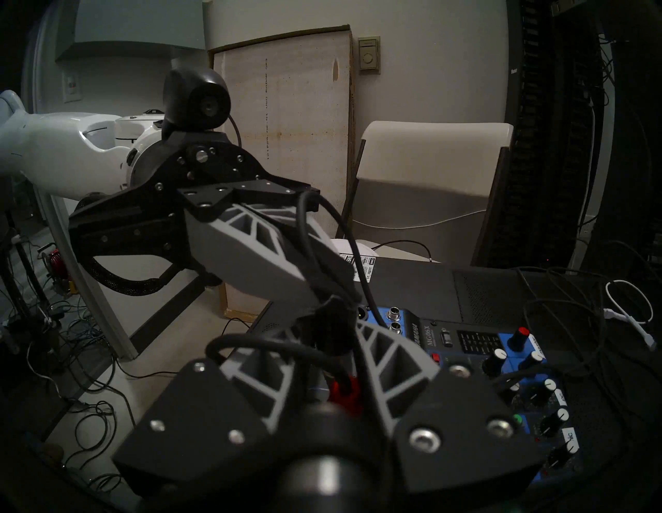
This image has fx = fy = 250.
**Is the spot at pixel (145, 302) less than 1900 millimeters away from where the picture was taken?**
yes

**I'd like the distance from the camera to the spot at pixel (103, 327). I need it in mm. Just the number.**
894

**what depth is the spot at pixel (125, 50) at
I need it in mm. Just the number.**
692

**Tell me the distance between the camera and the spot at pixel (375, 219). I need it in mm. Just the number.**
1164

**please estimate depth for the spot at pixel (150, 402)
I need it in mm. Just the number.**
803

